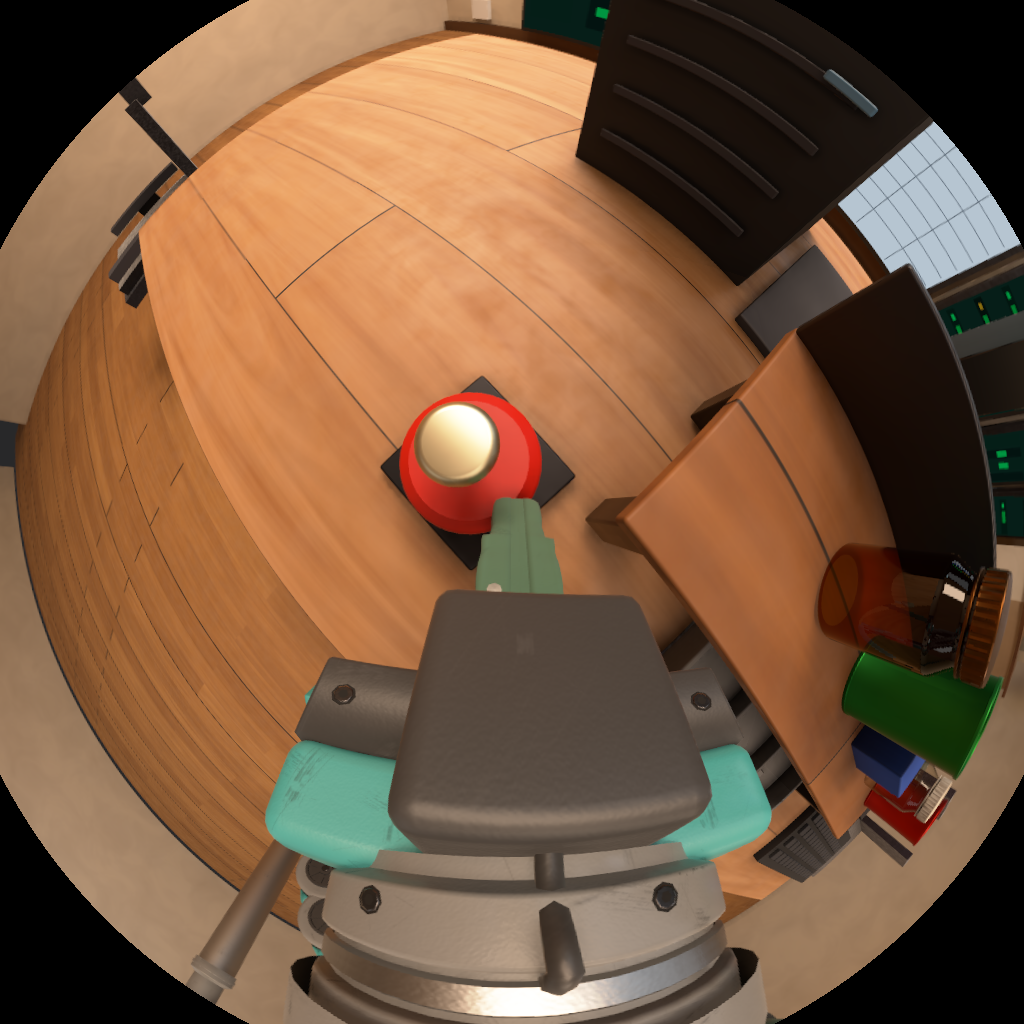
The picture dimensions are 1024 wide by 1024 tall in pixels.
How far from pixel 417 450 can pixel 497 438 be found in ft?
0.10

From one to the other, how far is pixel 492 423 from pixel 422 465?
2.9 centimetres

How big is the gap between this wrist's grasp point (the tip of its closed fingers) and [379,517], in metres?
0.11

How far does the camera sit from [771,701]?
0.12 metres

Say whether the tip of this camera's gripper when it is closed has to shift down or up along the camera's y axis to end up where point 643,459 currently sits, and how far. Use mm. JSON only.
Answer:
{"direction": "up", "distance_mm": 38}

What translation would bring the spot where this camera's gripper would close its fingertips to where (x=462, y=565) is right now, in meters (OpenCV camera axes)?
(-0.035, 0.035, 0.059)

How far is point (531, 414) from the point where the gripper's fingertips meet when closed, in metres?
0.09

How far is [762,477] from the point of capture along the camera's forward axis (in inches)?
4.68

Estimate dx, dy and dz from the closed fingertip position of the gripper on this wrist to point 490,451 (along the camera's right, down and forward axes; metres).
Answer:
(-0.009, -0.022, -0.048)

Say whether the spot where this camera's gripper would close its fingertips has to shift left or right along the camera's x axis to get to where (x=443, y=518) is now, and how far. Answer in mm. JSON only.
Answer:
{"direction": "left", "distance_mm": 35}

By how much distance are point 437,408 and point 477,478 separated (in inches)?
1.18

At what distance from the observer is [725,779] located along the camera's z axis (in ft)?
0.12

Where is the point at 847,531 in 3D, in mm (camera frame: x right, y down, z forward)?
(176, 10, 121)

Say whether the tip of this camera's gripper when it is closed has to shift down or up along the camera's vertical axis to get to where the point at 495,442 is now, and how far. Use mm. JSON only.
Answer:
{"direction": "up", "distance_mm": 26}

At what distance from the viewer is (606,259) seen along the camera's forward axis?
0.746 feet

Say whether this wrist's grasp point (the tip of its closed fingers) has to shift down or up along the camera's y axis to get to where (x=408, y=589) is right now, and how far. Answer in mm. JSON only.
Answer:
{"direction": "down", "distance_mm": 52}

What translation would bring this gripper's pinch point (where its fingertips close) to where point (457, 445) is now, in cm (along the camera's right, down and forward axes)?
(-2.1, -2.4, -4.8)

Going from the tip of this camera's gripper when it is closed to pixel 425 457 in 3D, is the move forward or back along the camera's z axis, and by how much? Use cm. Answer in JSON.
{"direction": "back", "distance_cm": 4.9}

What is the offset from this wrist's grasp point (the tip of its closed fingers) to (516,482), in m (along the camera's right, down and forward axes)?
(0.000, -0.015, -0.001)

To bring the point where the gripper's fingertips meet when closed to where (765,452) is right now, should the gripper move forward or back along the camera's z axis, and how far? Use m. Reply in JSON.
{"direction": "back", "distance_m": 0.050}
